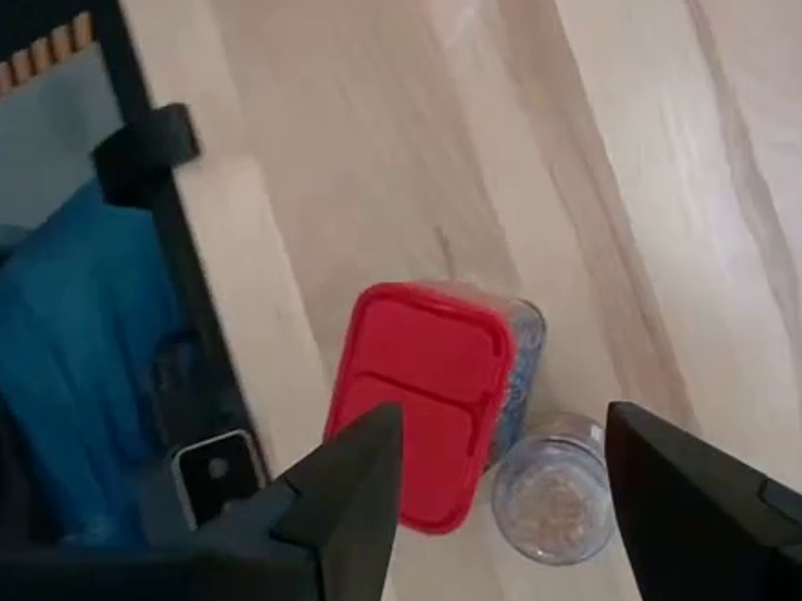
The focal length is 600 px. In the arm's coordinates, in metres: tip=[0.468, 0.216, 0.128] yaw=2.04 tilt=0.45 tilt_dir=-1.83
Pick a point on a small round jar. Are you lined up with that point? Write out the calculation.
Small round jar: pixel (555, 502)
Where the gripper would land: (590, 347)
Error right in the picture ≈ -0.002 m
Error up in the picture ≈ -0.040 m
Picture right, in the arm's axes = (cos(yaw), sin(yaw)) = (cos(2.04), sin(2.04)) = (-0.452, 0.892)
Picture up, in the arm's axes = (-sin(yaw), cos(yaw)) = (-0.892, -0.452)
Move = error right × picture right + error up × picture up = -0.002 × (-0.452, 0.892) + (-0.040) × (-0.892, -0.452) = (0.037, 0.016) m
Target = tip + move = (0.468, 0.216) + (0.037, 0.016) = (0.505, 0.232) m
Length of the move = √(0.037² + 0.016²) = 0.040 m
Lined up (within 0.02 m)? 0.040 ≥ 0.02, so no
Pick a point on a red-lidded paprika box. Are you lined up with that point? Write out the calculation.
Red-lidded paprika box: pixel (416, 402)
Where the gripper would land: (590, 347)
Error right in the picture ≈ -0.037 m
Error up in the picture ≈ -0.008 m
Picture right, in the arm's axes = (cos(yaw), sin(yaw)) = (cos(2.04), sin(2.04)) = (-0.452, 0.892)
Picture up, in the arm's axes = (-sin(yaw), cos(yaw)) = (-0.892, -0.452)
Move = error right × picture right + error up × picture up = -0.037 × (-0.452, 0.892) + (-0.008) × (-0.892, -0.452) = (0.024, -0.029) m
Target = tip + move = (0.468, 0.216) + (0.024, -0.029) = (0.492, 0.187) m
Length of the move = √(0.024² + (-0.029)²) = 0.038 m
Lined up (within 0.02 m)? 0.038 ≥ 0.02, so no
